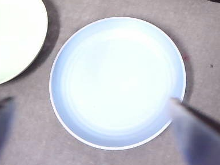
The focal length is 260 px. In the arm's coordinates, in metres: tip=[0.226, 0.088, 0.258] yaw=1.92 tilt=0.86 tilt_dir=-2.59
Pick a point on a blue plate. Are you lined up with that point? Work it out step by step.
Blue plate: at (118, 79)
Where the gripper would land if lowered vertically: (136, 153)
Gap right in the image: about -0.021 m
Gap up in the image: about 0.107 m
Image right, in the arm's axes = (cos(yaw), sin(yaw)) = (cos(1.92), sin(1.92)) = (-0.342, 0.940)
Image up, in the arm's axes = (-sin(yaw), cos(yaw)) = (-0.940, -0.342)
Move = gap right * image right + gap up * image up = -0.021 * (-0.342, 0.940) + 0.107 * (-0.940, -0.342) = (-0.093, -0.056) m
Target = tip + move = (0.226, 0.088) + (-0.093, -0.056) = (0.133, 0.032) m
Length of the move = sqrt((-0.093)^2 + (-0.056)^2) = 0.109 m
Lined up (within 0.02 m)? 0.109 >= 0.02, so no
